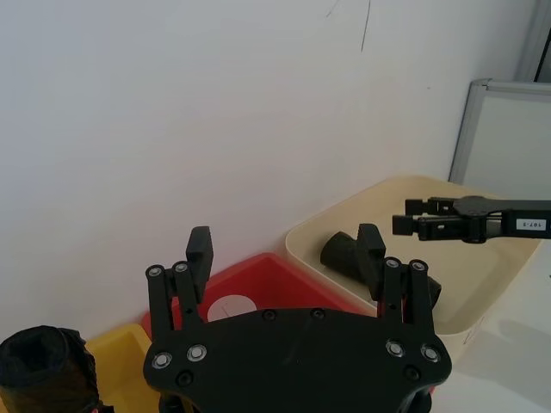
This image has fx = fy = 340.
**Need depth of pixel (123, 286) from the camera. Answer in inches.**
The distance between the lens and pixel (123, 286) is 13.1 in.

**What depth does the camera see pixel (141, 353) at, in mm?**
Pixel (141, 353) appears at a camera distance of 331 mm.

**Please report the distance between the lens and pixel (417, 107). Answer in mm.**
Pixel (417, 107) has a depth from the camera of 601 mm.

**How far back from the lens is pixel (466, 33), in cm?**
Looking through the camera, pixel (466, 33) is about 63.1 cm away.

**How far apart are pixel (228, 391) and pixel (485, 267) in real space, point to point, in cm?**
The straight-line distance between pixel (228, 391) and pixel (485, 267) is 55.4 cm.

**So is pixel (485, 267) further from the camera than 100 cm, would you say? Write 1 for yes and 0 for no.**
0

